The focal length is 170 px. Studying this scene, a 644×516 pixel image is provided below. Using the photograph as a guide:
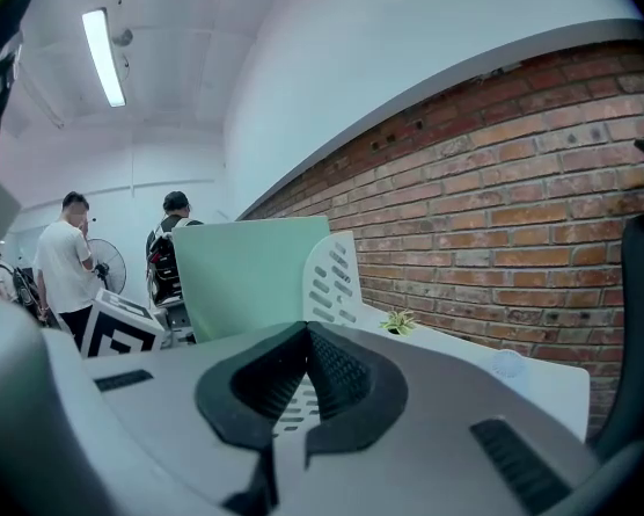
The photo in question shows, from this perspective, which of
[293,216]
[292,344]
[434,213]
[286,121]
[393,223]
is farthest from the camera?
[293,216]

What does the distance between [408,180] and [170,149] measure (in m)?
3.038

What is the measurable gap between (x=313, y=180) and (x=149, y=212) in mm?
2367

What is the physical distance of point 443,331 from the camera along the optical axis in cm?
56.7

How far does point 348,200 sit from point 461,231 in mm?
495

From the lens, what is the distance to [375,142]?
0.599 metres

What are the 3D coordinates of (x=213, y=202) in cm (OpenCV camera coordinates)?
(-156.5, -78.3, 217.8)

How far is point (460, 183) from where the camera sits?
16.82 inches

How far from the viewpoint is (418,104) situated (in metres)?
0.426

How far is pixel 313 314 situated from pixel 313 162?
0.820m

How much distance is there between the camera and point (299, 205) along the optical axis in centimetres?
113.1

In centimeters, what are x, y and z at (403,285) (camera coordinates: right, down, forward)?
(32.4, 11.4, 66.9)

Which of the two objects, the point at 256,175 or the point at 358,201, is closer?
the point at 358,201

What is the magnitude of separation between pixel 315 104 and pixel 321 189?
43.3 centimetres

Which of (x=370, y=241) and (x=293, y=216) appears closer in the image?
(x=370, y=241)

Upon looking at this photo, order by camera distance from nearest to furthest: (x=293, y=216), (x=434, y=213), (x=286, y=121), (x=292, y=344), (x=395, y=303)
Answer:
1. (x=292, y=344)
2. (x=434, y=213)
3. (x=395, y=303)
4. (x=286, y=121)
5. (x=293, y=216)

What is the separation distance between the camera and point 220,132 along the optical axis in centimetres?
211.4

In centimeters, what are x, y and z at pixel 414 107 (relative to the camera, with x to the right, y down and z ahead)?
(33.0, -50.7, 44.1)

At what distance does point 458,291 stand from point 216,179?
290.9cm

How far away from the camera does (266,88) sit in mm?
874

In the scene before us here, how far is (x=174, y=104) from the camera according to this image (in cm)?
133.0

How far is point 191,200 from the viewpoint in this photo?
1999mm

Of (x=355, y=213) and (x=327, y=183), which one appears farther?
(x=327, y=183)
